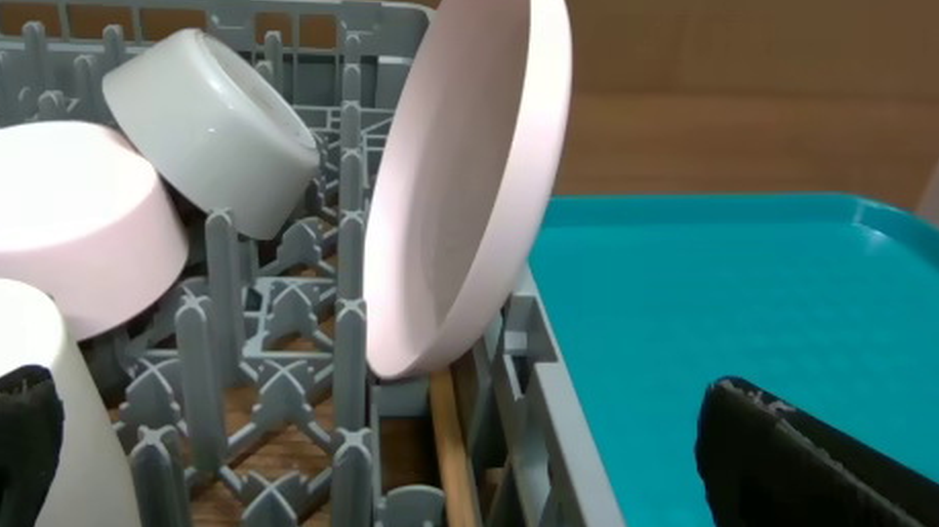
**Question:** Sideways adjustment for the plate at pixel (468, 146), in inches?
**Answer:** Best guess: 1.6 inches right.

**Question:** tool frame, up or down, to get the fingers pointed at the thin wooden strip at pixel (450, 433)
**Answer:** It's down in the gripper's frame.

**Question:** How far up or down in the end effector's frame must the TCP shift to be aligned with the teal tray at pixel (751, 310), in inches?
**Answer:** Move 6.3 inches down.

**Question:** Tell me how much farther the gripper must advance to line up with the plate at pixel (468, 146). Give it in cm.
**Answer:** 21.8 centimetres forward.

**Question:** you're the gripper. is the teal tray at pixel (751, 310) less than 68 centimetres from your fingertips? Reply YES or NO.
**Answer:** YES

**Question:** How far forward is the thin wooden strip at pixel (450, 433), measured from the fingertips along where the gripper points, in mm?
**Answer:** Roughly 115 millimetres.

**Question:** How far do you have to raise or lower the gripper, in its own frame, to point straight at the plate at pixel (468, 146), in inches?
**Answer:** You'd move 2.3 inches down.

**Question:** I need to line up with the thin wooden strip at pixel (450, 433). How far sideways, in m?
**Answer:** Best guess: 0.026 metres right.

